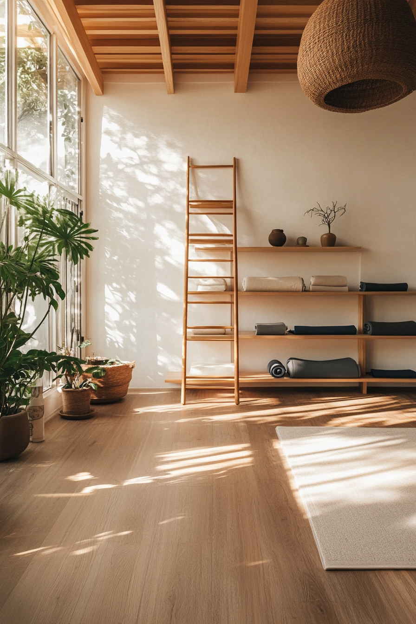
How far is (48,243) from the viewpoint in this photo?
344 centimetres

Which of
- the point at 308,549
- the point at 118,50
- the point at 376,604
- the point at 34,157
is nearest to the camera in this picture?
the point at 376,604

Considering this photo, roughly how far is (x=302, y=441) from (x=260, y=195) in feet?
9.79

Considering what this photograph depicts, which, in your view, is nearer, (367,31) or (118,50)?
(367,31)

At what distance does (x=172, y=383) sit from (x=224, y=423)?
144 centimetres

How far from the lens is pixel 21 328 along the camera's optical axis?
3561mm

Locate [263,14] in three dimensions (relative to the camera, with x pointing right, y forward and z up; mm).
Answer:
(517, 4383, 2776)

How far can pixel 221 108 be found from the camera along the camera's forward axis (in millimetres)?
5422

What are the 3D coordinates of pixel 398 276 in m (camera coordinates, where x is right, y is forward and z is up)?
(2.20, 5.45, 0.41)

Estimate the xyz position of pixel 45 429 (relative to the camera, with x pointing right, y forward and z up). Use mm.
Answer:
(-1348, 3904, -974)

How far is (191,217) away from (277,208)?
39.3 inches

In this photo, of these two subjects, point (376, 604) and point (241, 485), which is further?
point (241, 485)

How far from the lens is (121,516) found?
2.39 metres

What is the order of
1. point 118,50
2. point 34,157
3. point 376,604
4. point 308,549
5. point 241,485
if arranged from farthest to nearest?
point 118,50 → point 34,157 → point 241,485 → point 308,549 → point 376,604

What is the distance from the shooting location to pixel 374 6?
2164 millimetres

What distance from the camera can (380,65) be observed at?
7.18 ft

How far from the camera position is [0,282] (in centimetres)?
308

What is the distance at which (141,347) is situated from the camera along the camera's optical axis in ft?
17.9

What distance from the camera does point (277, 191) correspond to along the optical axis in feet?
17.8

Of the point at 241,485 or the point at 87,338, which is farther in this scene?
the point at 87,338

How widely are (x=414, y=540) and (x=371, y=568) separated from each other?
343 mm

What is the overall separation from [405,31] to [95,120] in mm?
4034

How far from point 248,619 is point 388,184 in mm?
4957
